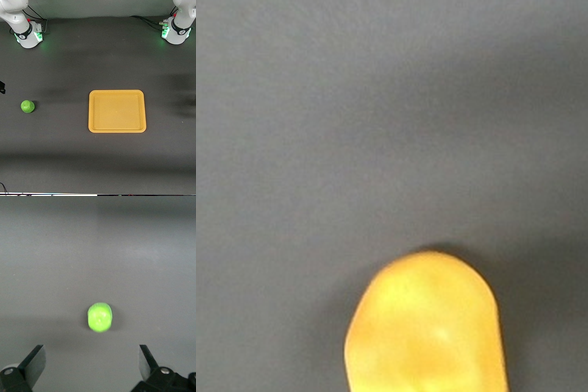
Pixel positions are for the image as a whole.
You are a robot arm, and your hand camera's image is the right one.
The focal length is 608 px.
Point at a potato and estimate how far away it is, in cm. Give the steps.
Location: (427, 372)
Opposite edges: (349, 387), (505, 364)
Size in the image = sqrt((505 - 349)**2 + (387 - 364)**2) = 158 px
True size ~ 5.7 cm
Depth = focal length * true size / size in the image = 608 * 5.7 / 158 = 21.9 cm
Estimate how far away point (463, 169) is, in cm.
23.1
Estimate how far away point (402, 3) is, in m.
0.208
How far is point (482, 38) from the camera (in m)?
0.213
